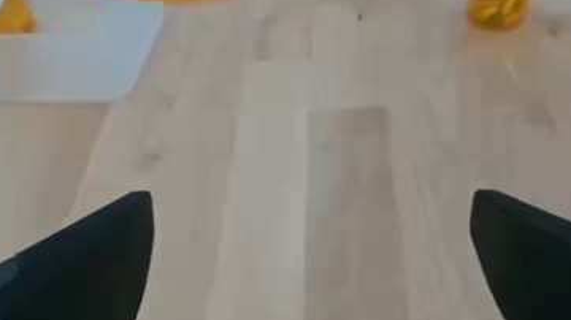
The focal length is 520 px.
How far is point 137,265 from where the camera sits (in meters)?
0.097

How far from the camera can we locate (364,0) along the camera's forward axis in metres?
0.388

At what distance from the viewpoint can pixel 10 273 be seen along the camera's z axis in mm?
70

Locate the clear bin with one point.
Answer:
[19,34]

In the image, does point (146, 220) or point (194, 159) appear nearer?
point (146, 220)

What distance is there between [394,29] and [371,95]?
0.221 feet

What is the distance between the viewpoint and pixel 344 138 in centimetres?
30.8

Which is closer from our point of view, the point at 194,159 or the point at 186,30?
the point at 194,159

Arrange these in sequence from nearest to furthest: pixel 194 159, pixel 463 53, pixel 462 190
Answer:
pixel 462 190, pixel 194 159, pixel 463 53

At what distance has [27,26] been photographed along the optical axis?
0.393 m

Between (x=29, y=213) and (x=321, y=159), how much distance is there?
0.177 metres

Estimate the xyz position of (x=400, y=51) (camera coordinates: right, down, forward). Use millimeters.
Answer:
(78, -74, 347)

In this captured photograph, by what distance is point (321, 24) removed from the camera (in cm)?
37.7

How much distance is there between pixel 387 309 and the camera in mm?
242

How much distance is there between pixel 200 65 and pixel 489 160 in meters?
0.203

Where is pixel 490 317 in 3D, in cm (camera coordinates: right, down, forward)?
(9.1, 6.9, 23.4)

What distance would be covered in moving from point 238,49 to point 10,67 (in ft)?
0.510

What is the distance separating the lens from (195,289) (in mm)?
260
